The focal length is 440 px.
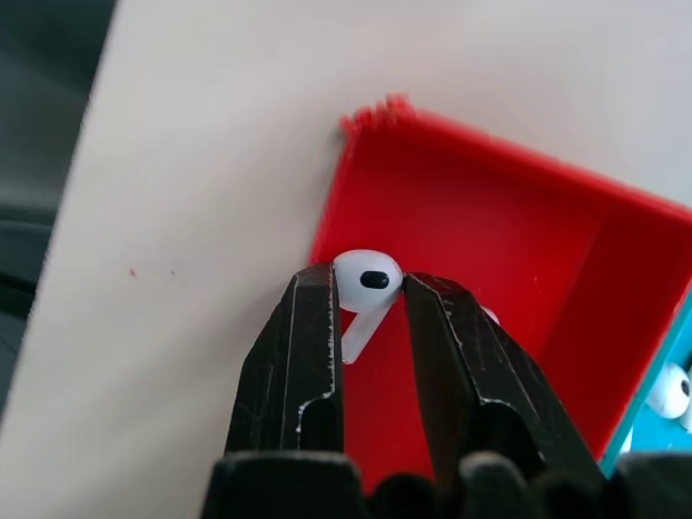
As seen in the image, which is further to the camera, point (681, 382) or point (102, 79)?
point (681, 382)

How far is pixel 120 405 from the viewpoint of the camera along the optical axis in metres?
0.11

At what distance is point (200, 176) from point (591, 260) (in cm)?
9.9

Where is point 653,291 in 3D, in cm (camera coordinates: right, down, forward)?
(6.7, 0.7, 9.6)

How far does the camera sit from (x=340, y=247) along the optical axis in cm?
10.9

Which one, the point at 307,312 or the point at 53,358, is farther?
the point at 53,358

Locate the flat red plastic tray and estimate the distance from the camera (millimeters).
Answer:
[525, 270], 111 millimeters

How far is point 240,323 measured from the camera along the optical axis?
111 millimetres

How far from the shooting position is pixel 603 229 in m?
0.11

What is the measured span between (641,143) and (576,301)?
4.3cm

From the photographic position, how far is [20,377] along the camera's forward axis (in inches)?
4.31

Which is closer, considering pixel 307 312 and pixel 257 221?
pixel 307 312

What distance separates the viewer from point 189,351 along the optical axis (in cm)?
11.2

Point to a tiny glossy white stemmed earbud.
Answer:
[361, 281]

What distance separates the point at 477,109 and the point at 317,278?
0.181ft

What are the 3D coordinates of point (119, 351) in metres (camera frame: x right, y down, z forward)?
(-0.058, 0.024, 0.111)

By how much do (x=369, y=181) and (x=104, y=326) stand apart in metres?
0.07

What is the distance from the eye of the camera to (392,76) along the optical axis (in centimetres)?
10.1

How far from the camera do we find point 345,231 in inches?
4.22
